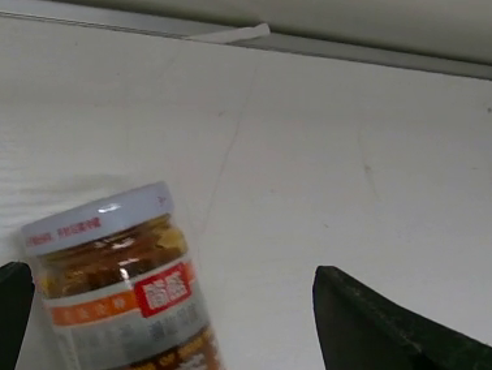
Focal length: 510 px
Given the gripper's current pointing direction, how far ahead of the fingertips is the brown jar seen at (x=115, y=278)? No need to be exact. Something like 1 centimeter.
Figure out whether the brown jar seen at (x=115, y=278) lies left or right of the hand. For the brown jar seen at (x=115, y=278), it's left.
